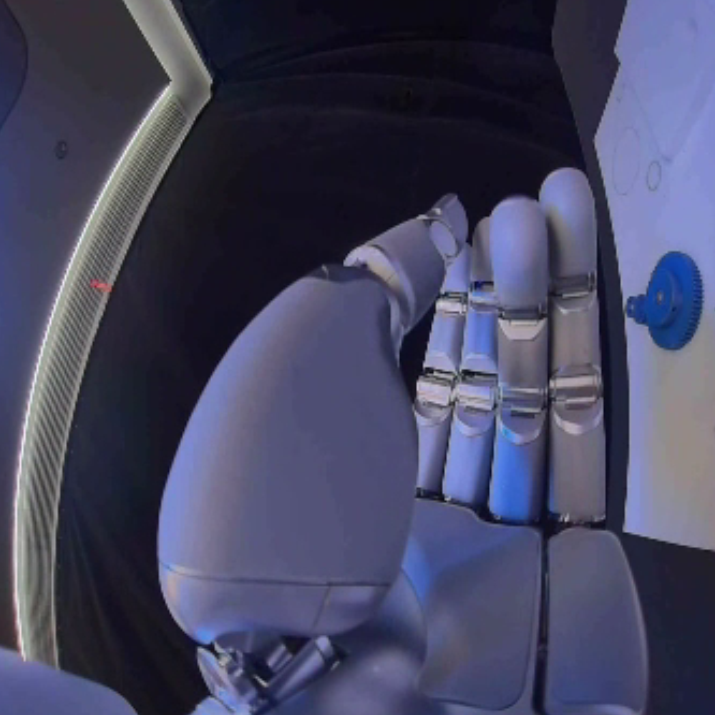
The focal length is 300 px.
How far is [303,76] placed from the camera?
956 mm

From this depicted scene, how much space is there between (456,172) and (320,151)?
41.4 centimetres

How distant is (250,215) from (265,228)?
0.297 ft

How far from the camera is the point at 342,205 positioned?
27.10 inches

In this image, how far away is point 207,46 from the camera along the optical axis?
1.168m

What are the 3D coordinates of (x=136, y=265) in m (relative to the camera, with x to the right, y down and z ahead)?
(-0.923, -0.282, 0.992)

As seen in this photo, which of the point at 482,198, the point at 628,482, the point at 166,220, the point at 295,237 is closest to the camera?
the point at 628,482

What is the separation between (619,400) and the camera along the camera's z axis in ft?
0.698

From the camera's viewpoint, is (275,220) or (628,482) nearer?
(628,482)

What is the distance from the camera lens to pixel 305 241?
0.700m

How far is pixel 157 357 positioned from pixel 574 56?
3.875 ft

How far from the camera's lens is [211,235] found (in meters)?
0.854

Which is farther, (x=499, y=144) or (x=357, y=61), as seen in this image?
(x=357, y=61)

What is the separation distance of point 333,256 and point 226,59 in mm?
1438

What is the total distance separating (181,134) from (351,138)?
1100 millimetres

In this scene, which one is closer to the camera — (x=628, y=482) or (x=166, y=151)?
(x=628, y=482)

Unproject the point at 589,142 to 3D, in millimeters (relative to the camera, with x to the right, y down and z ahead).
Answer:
(322, -238, 277)

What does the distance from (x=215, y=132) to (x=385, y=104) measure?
2.737ft

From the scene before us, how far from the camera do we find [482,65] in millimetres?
653

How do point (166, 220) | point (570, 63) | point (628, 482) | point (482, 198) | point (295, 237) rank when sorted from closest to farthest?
point (628, 482), point (570, 63), point (482, 198), point (295, 237), point (166, 220)

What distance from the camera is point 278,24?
951mm

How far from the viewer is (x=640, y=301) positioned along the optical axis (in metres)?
0.165

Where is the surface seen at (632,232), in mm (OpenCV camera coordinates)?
(267, -93, 191)
